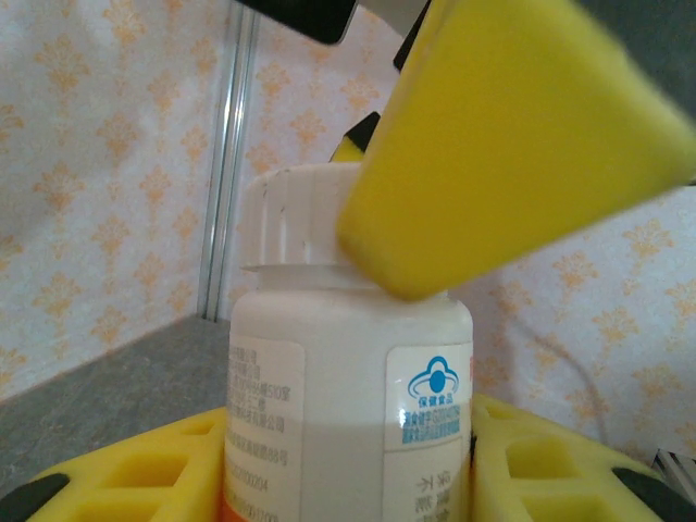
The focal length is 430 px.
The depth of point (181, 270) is 688 mm.
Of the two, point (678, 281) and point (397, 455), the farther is point (678, 281).
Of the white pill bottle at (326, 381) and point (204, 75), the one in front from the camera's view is the white pill bottle at (326, 381).
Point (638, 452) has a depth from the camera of 608 mm.
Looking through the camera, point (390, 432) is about 61 mm away.
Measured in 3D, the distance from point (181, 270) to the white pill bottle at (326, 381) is 678 mm.
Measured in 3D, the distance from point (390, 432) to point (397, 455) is 3 mm.
